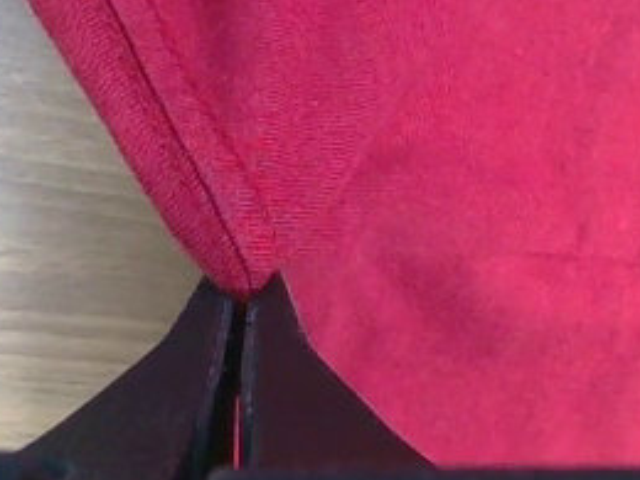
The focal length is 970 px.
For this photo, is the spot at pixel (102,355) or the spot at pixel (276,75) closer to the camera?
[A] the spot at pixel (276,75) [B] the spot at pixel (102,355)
[A]

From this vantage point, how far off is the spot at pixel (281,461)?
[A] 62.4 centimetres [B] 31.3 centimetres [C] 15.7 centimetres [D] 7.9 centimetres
[D]

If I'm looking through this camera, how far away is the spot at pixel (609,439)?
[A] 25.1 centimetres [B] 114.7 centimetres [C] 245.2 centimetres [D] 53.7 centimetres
[A]

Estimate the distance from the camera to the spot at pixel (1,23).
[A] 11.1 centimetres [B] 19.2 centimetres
[B]

